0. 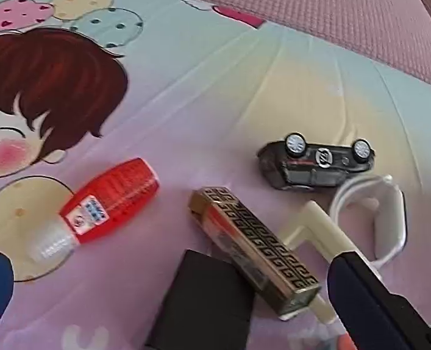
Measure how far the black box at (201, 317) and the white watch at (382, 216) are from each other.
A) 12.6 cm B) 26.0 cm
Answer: A
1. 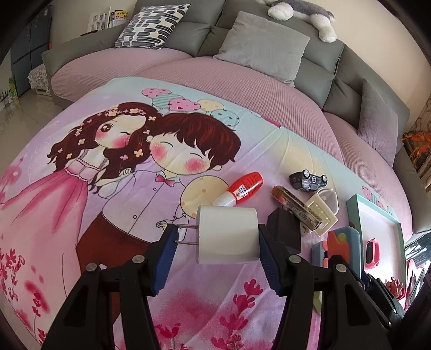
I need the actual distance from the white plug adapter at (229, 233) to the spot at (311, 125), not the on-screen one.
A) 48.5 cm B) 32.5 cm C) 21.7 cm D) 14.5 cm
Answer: A
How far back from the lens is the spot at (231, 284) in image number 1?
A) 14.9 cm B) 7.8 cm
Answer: A
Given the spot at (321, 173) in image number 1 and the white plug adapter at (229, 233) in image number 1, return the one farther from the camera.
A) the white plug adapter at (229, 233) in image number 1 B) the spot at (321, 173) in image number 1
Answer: B
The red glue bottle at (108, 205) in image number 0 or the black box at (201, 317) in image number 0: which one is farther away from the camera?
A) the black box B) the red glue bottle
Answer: B
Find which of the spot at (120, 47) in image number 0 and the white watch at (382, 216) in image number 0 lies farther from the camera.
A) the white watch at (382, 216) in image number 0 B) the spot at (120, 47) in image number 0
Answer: B
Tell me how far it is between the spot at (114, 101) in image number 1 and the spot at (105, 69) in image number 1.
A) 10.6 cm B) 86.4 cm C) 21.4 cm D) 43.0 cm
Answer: D
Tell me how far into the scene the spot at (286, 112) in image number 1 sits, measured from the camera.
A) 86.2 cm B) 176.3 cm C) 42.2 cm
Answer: C
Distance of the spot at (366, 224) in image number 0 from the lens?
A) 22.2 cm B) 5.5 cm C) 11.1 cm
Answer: A
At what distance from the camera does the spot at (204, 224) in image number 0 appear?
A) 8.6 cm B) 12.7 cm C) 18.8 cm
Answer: C
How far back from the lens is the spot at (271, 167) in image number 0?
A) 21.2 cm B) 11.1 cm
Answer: A
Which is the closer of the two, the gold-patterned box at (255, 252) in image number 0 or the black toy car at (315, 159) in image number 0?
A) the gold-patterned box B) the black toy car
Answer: A
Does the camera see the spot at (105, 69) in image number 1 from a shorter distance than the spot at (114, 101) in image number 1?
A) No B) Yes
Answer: A
